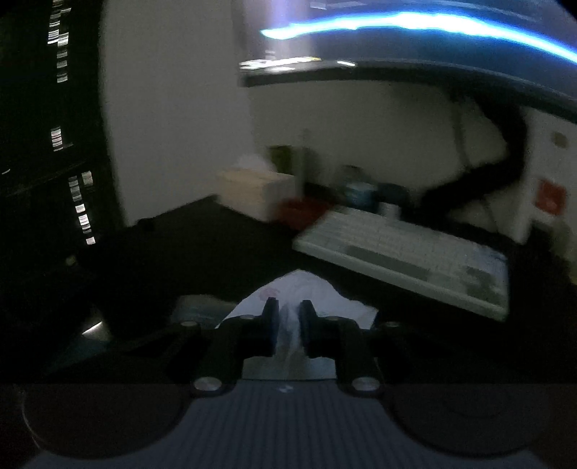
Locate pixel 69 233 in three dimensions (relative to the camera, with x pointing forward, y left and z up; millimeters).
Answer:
(931, 956, 25)

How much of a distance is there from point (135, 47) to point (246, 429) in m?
1.240

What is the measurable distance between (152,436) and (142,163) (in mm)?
1173

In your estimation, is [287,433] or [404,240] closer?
[287,433]

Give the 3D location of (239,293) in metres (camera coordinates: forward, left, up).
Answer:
(0.321, 0.053, -0.065)

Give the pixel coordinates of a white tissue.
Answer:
(299,289)

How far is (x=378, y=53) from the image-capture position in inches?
10.30

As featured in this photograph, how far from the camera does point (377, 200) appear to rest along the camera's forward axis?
1.608 ft

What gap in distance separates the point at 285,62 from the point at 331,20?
3.89 inches

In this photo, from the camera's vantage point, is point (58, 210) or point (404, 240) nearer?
point (404, 240)

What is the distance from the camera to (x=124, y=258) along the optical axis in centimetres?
38.7

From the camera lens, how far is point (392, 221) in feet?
1.358

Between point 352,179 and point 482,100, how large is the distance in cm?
36.1

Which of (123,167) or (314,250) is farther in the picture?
(123,167)

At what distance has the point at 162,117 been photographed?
0.888 m

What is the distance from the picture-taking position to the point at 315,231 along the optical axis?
1.352ft

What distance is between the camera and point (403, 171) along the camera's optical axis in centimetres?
54.8

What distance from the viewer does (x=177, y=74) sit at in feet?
2.584
